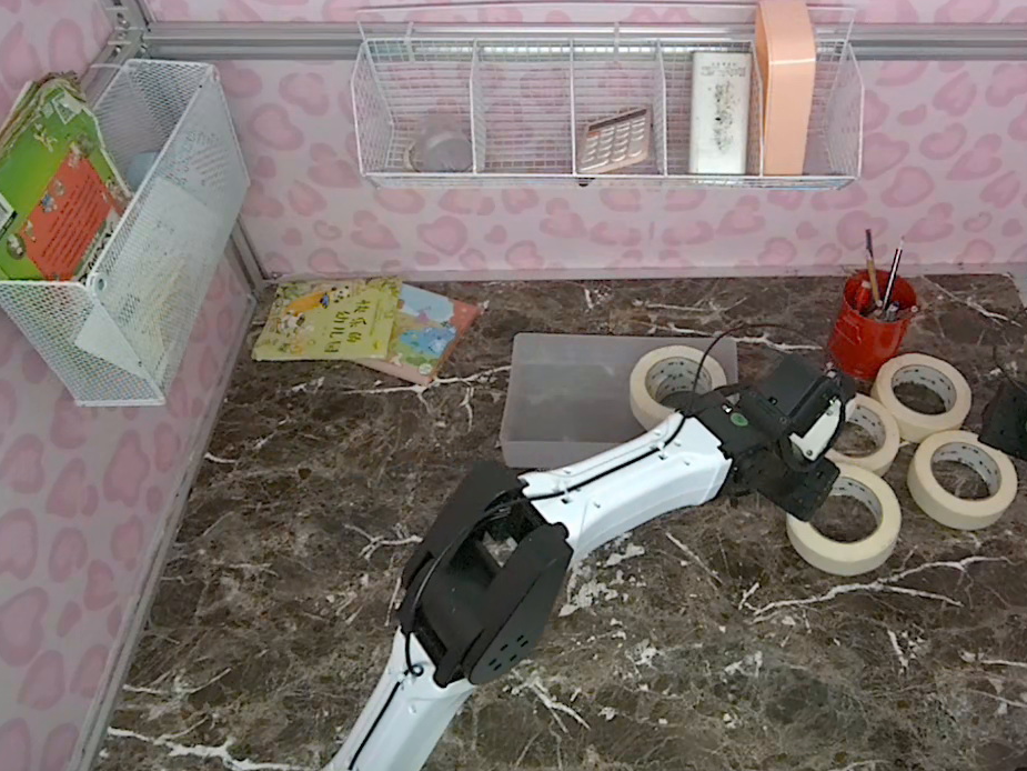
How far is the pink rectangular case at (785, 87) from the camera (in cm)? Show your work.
Edge pixels: (785, 0), (785, 174)
Actual span ≈ 18.1 cm
Span in pixels = 174 - 0 = 174 px
Focal length ≈ 830 px
Distance = focal length · actual span / span in pixels = 830 · 18.1 / 174 = 86.3 cm
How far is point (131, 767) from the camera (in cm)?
81.3
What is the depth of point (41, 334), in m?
0.741
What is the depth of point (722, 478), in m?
0.668
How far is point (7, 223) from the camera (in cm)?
69.3
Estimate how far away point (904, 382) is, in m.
1.106
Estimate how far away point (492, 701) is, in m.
0.851
